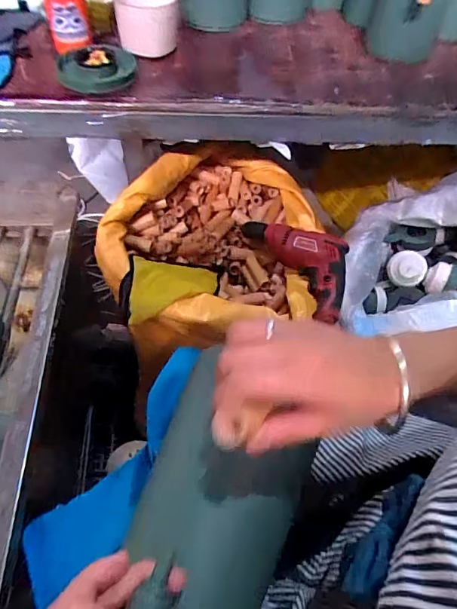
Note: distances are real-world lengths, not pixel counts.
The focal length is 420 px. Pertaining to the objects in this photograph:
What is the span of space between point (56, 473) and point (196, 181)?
672mm

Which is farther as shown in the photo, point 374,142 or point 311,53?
point 311,53

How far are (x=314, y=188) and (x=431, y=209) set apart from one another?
0.533 metres

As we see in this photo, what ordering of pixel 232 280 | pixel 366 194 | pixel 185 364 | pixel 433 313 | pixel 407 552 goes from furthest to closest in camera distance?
pixel 366 194
pixel 232 280
pixel 433 313
pixel 185 364
pixel 407 552

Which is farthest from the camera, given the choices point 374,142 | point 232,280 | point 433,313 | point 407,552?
point 232,280

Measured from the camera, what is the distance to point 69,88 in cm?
68.6

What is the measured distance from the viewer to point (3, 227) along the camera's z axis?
849 mm

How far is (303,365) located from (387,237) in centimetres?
65.9

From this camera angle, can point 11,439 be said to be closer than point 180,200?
Yes

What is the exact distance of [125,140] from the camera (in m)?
0.745

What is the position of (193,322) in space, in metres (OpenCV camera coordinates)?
(-0.054, 0.029, 0.652)

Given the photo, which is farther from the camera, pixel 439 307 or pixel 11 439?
pixel 439 307

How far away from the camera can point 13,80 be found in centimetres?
71.1

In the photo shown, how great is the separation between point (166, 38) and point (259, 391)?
72.8cm

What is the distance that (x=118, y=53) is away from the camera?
0.743 m

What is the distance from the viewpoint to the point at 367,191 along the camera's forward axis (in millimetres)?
1255

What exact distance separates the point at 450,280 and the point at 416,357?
1.691 feet

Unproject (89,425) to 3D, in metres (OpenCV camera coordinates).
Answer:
(-0.303, 0.263, 0.915)

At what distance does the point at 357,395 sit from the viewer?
0.850 feet

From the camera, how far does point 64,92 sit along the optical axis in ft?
2.261

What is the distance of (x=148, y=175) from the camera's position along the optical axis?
0.755 meters

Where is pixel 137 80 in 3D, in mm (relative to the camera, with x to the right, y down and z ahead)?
(-160, -394, 739)

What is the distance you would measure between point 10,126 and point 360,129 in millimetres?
584
